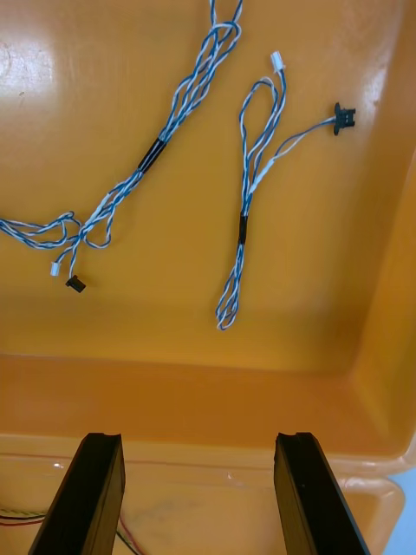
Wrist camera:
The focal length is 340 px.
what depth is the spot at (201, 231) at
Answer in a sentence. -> The spot at (201, 231) appears at a camera distance of 20.6 cm.
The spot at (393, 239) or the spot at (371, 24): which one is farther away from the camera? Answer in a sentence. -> In terms of distance to the camera, between the spot at (393, 239) and the spot at (371, 24) the larger belongs to the spot at (393, 239).
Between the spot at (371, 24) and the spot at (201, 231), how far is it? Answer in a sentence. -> distance from the spot at (201, 231) to the spot at (371, 24) is roughly 13.3 cm
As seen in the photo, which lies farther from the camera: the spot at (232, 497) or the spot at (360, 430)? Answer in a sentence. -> Between the spot at (232, 497) and the spot at (360, 430), the object deeper in the scene is the spot at (232, 497).
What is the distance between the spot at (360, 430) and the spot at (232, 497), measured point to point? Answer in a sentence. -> The spot at (360, 430) and the spot at (232, 497) are 15.6 cm apart.
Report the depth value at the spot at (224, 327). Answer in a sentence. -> The spot at (224, 327) has a depth from the camera of 22.8 cm.
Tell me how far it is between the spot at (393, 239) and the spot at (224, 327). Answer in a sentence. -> The direct distance between the spot at (393, 239) and the spot at (224, 327) works out to 11.7 cm.
